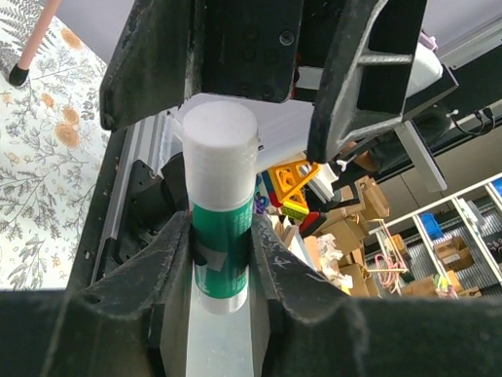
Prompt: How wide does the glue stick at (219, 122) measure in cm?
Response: 1.7cm.

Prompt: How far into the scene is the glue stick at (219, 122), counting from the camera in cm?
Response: 10.5cm.

